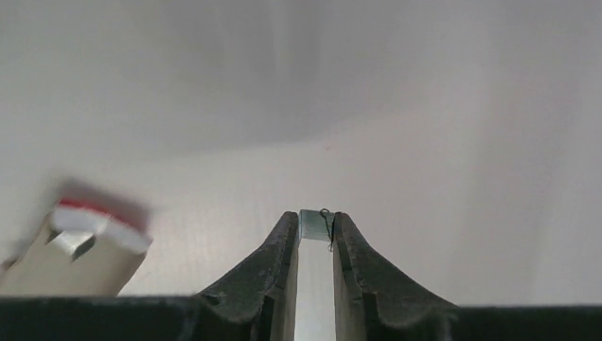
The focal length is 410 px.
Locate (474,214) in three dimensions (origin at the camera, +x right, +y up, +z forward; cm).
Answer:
(10.1, -2.5, 23.0)

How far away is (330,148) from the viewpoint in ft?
0.618

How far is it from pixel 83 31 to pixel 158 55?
0.025 metres

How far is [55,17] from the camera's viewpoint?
141 millimetres

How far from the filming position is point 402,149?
0.200 m

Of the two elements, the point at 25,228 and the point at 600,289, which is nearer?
the point at 25,228

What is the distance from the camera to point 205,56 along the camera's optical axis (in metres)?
0.159

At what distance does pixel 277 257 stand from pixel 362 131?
0.345 ft

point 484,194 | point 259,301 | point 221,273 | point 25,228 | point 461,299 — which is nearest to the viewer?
point 259,301

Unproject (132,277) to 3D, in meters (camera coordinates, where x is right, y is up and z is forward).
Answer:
(-0.073, -0.047, 0.181)

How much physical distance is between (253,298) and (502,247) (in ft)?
0.721

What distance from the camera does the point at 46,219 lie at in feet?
0.530

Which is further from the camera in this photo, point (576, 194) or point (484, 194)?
point (576, 194)

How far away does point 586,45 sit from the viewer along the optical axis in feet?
0.701

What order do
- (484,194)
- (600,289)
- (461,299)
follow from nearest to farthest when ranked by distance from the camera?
1. (484,194)
2. (461,299)
3. (600,289)

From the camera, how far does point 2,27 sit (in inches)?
5.44

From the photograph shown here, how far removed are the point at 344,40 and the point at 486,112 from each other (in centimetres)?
9.0

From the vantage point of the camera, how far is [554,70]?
21.3 cm

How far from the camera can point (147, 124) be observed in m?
0.161

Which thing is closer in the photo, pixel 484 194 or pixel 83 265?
pixel 83 265

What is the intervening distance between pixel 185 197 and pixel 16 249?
0.217ft

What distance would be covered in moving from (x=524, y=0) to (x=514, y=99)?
0.162 feet

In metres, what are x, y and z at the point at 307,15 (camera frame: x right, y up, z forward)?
(0.003, 0.063, 0.165)
